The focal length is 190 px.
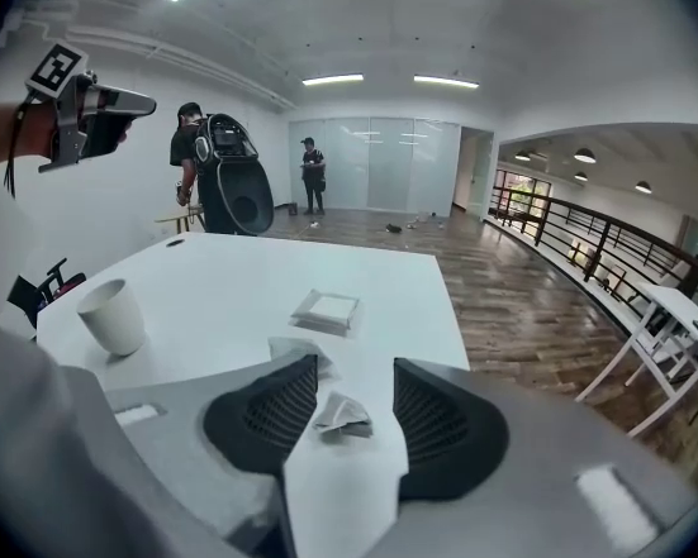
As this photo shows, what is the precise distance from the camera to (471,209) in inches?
176.28

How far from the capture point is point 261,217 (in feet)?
3.460

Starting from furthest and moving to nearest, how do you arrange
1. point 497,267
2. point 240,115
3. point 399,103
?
point 399,103 → point 240,115 → point 497,267

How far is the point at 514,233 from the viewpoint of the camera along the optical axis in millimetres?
3074

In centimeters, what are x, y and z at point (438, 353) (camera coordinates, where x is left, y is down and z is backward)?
(-10.3, 8.7, -20.2)

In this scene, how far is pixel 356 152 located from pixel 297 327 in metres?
4.798

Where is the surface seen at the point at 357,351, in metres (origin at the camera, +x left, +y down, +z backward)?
(-0.010, 0.082, -0.210)

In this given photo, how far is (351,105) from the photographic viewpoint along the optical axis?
344.6 centimetres

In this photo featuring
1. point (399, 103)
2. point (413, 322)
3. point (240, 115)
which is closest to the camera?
point (413, 322)

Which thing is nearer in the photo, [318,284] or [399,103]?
[318,284]

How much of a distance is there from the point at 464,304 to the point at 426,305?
140.6cm

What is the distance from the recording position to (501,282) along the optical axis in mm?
1668

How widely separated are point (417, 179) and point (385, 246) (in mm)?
2642

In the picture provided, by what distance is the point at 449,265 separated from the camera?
1.996 meters

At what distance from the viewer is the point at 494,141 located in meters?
3.126

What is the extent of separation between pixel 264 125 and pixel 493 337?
5.152 m

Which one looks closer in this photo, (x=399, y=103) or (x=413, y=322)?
(x=413, y=322)

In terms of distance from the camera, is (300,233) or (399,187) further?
(399,187)

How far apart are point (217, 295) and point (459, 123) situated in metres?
5.229

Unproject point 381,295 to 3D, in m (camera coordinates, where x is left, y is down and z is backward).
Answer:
(-0.052, 0.026, -0.299)

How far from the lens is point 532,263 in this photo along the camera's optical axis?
6.736 feet

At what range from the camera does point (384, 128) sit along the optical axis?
11.745 feet

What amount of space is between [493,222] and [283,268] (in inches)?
200.97
